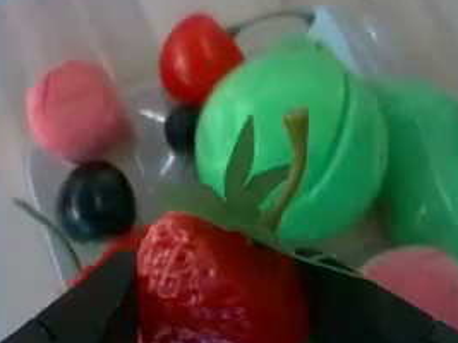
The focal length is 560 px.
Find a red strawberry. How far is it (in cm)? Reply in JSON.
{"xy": [215, 299], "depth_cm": 8.5}
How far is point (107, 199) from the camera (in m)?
0.156
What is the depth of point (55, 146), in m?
0.157
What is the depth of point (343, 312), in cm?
8.1
